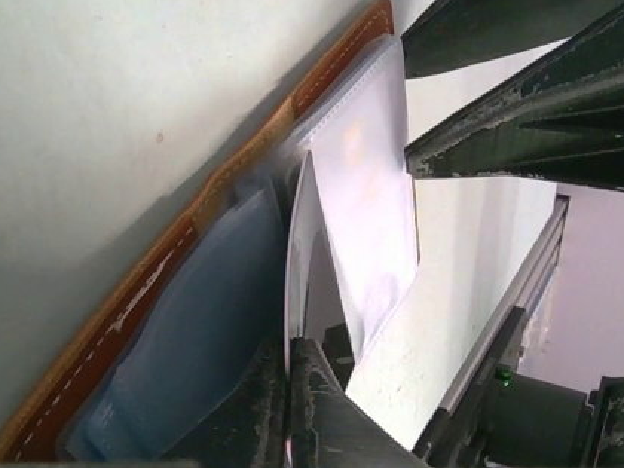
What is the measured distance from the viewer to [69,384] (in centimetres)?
10.4

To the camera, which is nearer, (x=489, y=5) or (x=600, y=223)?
(x=489, y=5)

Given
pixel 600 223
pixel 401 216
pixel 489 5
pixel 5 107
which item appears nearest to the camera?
pixel 5 107

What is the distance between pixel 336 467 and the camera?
0.075 m

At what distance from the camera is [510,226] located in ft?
1.426

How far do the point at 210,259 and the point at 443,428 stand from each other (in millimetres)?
275

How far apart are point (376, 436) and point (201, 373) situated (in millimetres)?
52

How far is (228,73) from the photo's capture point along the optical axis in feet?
0.435

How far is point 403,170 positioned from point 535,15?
5.7 cm

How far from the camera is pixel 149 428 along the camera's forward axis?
0.378 feet

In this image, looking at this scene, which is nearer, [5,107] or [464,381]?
[5,107]

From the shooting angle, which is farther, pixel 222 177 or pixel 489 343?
pixel 489 343

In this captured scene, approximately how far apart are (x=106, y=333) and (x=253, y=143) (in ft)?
0.180

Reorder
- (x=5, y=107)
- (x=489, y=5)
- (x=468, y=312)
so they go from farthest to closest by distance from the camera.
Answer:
(x=468, y=312), (x=489, y=5), (x=5, y=107)

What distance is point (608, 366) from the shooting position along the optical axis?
71.6 cm

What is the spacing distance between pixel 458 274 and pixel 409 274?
4.49 inches

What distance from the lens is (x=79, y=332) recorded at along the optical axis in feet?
0.352

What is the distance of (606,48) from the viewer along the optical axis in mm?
142

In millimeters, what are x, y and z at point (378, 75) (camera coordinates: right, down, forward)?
(17, -42, 173)

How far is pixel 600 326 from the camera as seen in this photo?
0.703 metres

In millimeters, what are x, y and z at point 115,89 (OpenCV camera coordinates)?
(-33, -24, 106)

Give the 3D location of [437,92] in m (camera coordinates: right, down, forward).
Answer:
(0.048, -0.053, 0.248)

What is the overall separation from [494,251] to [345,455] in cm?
34.6
